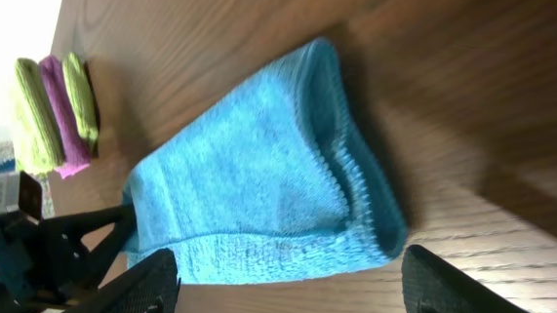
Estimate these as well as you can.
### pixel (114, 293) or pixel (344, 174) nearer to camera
The nearer one is pixel (114, 293).

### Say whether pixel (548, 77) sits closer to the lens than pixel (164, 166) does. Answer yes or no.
Yes.

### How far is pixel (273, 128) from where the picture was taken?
About 6.0 in.

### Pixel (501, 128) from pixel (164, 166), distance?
It comes to 8.7 in.

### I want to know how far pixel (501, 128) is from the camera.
That's 4.0 in.

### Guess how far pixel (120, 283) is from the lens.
Around 3.0 in.

